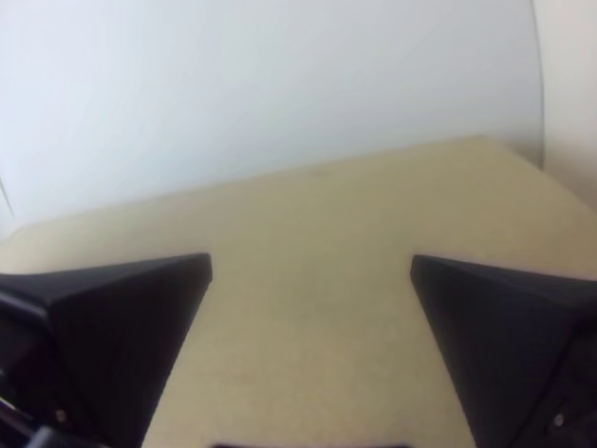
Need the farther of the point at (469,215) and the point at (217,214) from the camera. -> The point at (217,214).
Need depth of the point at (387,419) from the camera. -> 171 millimetres.
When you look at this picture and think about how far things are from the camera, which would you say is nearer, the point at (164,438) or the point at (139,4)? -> The point at (164,438).
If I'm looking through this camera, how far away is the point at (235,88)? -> 671 millimetres.
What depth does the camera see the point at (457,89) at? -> 628 millimetres.
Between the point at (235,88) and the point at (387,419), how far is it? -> 681 millimetres.
